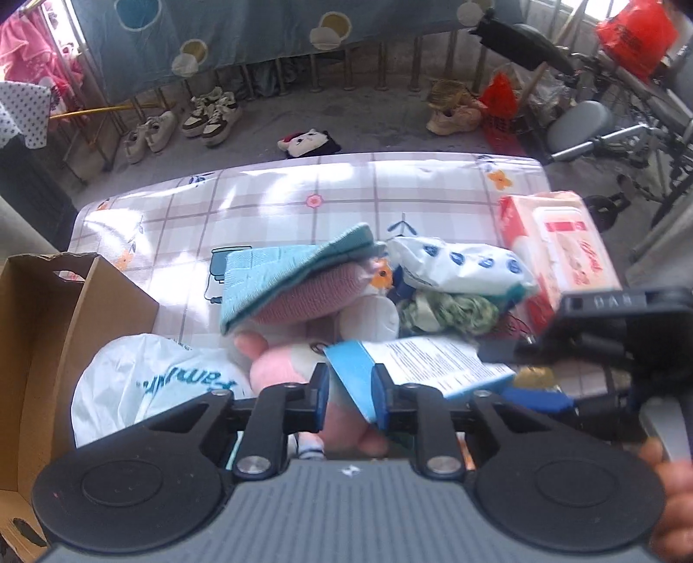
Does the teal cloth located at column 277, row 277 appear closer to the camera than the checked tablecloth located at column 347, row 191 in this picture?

Yep

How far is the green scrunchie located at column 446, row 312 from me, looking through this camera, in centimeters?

24.9 cm

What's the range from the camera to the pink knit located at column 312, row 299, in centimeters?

24.2 cm

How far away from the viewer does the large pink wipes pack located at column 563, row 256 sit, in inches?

11.3 in

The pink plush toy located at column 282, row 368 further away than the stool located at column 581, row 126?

Nope

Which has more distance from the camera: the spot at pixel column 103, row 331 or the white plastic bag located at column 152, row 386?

The spot at pixel column 103, row 331

